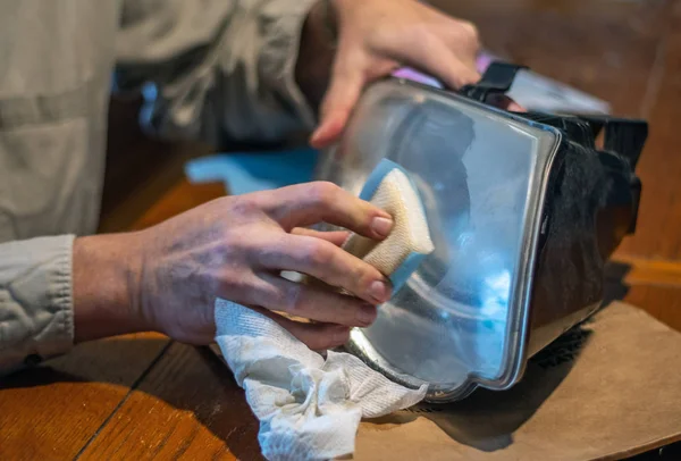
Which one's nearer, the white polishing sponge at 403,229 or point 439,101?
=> The white polishing sponge at 403,229.
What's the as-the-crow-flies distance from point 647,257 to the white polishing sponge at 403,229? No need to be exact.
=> Roughly 310 millimeters.
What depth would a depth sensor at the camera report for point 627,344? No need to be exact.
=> Roughly 670 millimeters.
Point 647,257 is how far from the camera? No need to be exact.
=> Roughly 825 millimeters.
